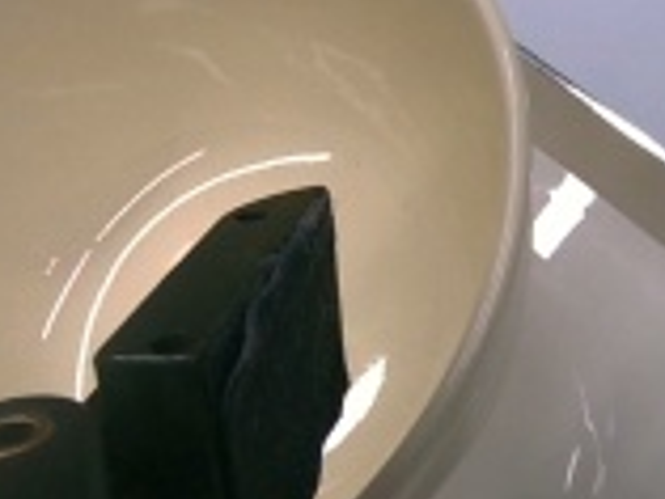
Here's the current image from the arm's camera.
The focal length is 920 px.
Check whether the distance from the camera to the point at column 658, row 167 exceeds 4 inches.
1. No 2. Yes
2.
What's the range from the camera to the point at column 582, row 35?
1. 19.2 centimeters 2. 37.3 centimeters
1.
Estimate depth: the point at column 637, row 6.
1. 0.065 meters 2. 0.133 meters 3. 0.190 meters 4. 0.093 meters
3.
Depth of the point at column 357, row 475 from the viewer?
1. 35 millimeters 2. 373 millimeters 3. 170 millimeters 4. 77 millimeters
3.
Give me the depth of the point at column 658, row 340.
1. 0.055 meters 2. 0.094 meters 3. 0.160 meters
3.
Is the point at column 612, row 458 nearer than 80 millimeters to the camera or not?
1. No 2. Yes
1.
